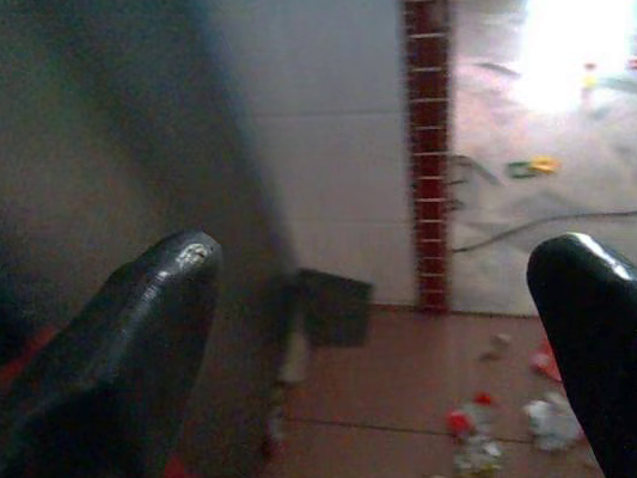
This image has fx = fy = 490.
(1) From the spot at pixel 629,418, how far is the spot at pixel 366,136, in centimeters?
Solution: 77.1
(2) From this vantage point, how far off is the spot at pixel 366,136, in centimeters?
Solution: 81.2
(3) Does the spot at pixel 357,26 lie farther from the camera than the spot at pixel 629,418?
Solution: yes
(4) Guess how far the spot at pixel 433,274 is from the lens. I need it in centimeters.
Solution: 98.9
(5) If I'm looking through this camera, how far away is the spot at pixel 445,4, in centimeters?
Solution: 62.9
